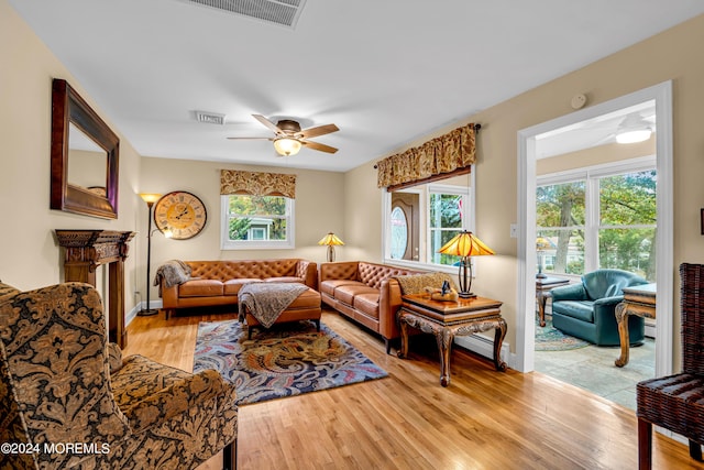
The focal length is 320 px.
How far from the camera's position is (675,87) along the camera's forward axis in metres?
2.00

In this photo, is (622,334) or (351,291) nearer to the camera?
(622,334)

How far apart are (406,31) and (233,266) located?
471 centimetres

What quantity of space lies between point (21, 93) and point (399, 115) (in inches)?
118

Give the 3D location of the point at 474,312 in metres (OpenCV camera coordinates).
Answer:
(1.09, 0.68, 2.85)

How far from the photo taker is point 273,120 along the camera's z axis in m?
3.58

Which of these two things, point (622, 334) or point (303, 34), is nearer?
point (303, 34)

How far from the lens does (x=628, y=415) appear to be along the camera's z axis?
2.23m

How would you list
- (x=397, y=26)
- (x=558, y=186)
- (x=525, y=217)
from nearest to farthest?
(x=397, y=26) < (x=525, y=217) < (x=558, y=186)

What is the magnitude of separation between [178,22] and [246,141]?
2.45 metres

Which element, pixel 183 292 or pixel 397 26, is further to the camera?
pixel 183 292

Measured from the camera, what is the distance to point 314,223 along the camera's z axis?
6.47m

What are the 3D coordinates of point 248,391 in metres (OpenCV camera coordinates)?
(-0.83, 1.25, 2.58)

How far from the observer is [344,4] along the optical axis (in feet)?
6.02

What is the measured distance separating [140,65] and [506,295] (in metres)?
3.72

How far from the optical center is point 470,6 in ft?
6.06

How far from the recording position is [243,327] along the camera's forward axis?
427 centimetres

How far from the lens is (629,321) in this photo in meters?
3.64

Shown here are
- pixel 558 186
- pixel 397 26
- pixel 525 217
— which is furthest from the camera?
pixel 558 186

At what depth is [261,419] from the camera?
2203mm

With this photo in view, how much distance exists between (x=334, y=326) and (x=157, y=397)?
10.8 feet

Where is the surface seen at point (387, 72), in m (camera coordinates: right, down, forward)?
(0.29, -1.31, 2.59)

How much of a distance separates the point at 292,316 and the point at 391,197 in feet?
8.07
